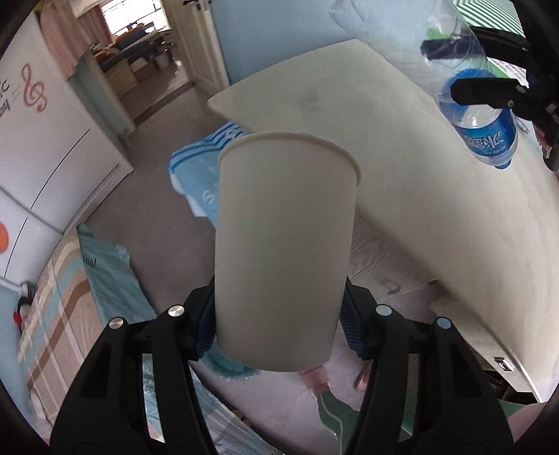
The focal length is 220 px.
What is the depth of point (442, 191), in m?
0.22
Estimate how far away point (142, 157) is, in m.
1.38
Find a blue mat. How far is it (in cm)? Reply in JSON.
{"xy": [195, 168], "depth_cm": 66.7}
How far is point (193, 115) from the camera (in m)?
1.52
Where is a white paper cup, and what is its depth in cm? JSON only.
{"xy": [285, 251], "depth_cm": 7.3}
